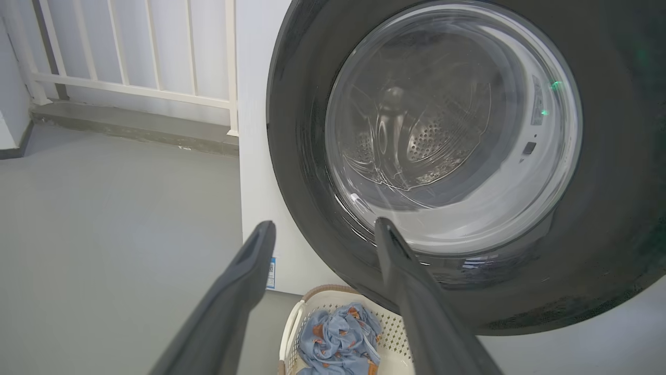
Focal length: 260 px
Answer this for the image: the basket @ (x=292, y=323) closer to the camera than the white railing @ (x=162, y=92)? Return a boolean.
True
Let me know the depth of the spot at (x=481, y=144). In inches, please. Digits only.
16.5
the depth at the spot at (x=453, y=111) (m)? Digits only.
0.405
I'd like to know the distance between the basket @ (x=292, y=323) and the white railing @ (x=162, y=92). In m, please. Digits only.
1.222
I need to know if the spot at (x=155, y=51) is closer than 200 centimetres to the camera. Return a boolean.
True
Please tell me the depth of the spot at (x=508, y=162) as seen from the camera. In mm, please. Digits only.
421
